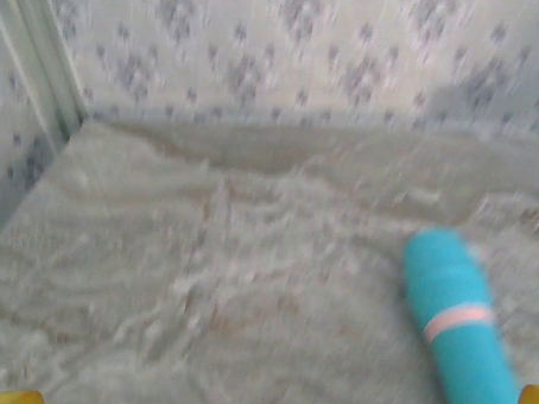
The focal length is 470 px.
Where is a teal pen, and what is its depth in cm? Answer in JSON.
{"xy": [449, 295], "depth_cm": 25.3}
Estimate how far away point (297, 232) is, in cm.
35.3
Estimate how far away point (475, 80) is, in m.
0.437
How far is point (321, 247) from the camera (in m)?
0.340
